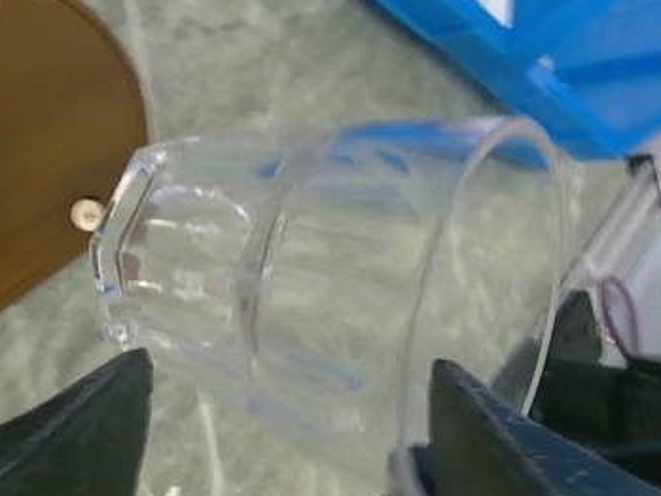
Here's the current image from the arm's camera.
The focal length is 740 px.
[request] Compare the depth of the spot at pixel [607, 182] and the spot at pixel [643, 425]. Which is farther?
[reply] spot at pixel [607, 182]
[request] Seen from the camera, which is farther off, the spot at pixel [226, 124] or the spot at pixel [36, 27]?
[reply] spot at pixel [226, 124]
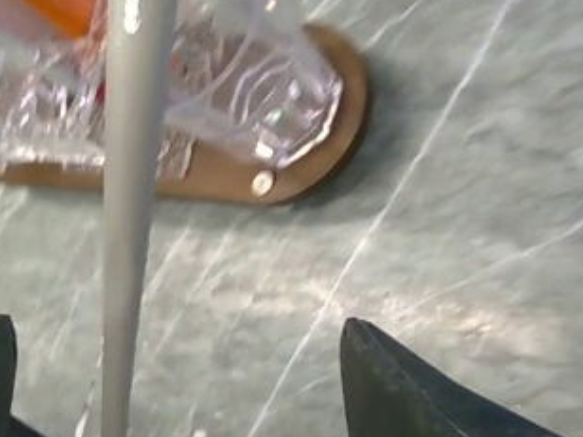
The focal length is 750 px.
[request] Compare the depth of the spot at pixel [402, 386] and the spot at pixel [421, 349]. Which is farther?
[reply] spot at pixel [421, 349]
[request] Seen from the camera, which is farther off, the spot at pixel [123, 313] or the spot at pixel [519, 193]?
[reply] spot at pixel [519, 193]
